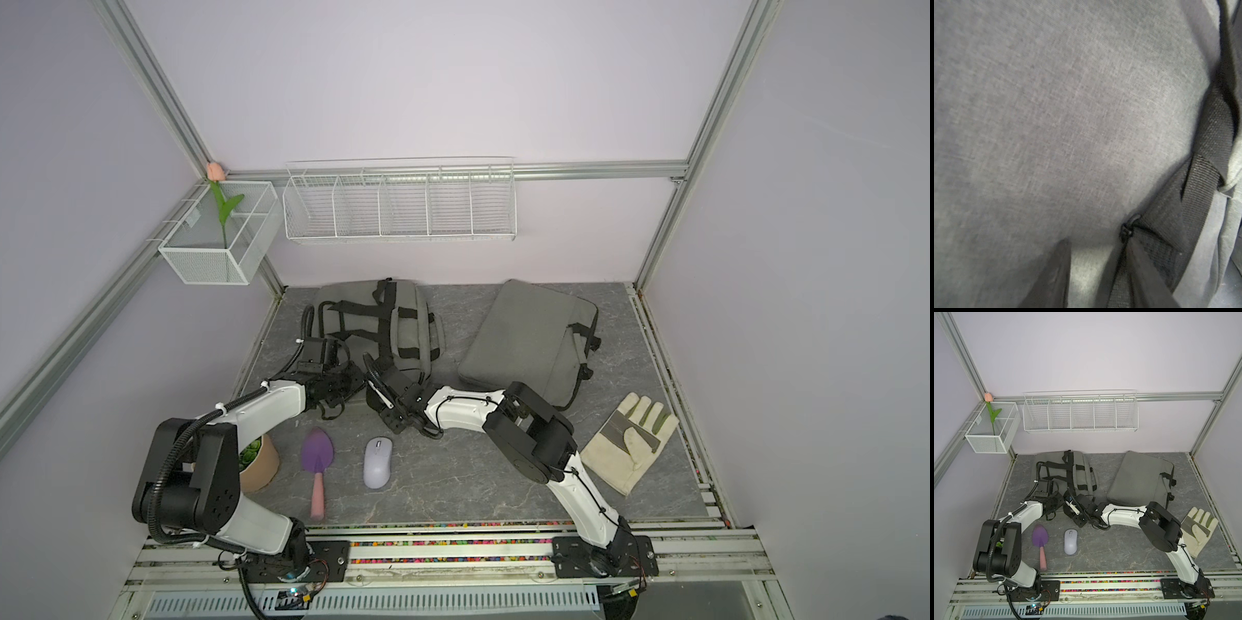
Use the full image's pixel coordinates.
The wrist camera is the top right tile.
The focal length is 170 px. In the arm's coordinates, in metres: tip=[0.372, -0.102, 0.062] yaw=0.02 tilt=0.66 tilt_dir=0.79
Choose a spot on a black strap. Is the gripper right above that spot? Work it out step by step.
Black strap: at (1200, 165)
Where the gripper would land: (1087, 244)
Gap right in the picture ≈ 0.077 m
Gap up in the picture ≈ 0.040 m
Picture right, in the arm's axes = (cos(yaw), sin(yaw)) = (cos(0.02), sin(0.02)) = (1.000, 0.020)
Picture up, in the arm's axes = (-sin(yaw), cos(yaw)) = (-0.020, 1.000)
Move = gap right × picture right + gap up × picture up = 0.077 × (1.000, 0.020) + 0.040 × (-0.020, 1.000) = (0.076, 0.042) m
Target = tip + move = (0.372, -0.102) + (0.076, 0.042) = (0.448, -0.060) m
Length of the move = √(0.076² + 0.042²) = 0.087 m
Lined up (within 0.02 m)? 0.087 ≥ 0.02, so no
